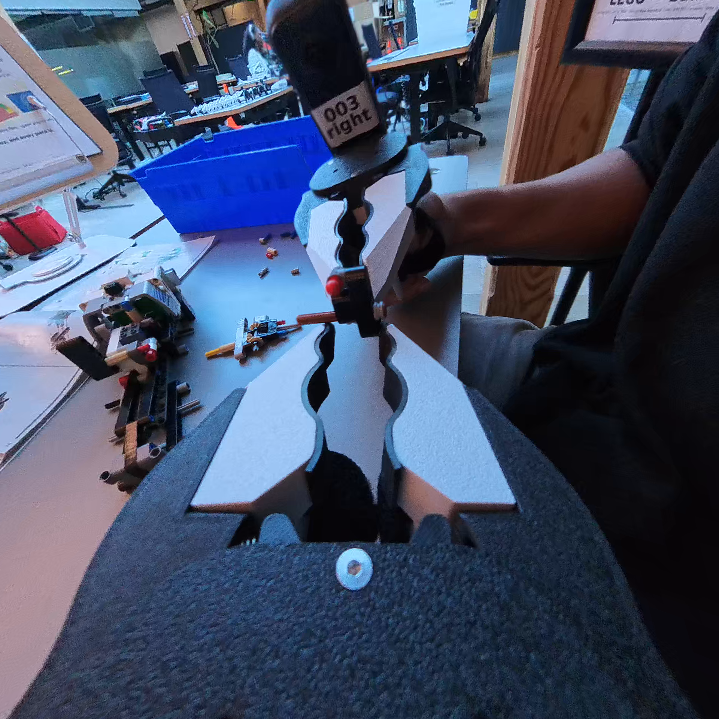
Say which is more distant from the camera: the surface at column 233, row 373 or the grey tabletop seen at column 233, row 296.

The grey tabletop seen at column 233, row 296

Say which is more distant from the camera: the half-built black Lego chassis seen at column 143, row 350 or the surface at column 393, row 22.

The surface at column 393, row 22

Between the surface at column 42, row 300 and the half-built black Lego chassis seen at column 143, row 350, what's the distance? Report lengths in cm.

Roughly 36.0 cm

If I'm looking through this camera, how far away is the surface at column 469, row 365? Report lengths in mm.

Roughly 404 mm

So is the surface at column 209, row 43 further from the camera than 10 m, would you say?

No

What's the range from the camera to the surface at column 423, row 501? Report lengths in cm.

Roughly 6.8 cm

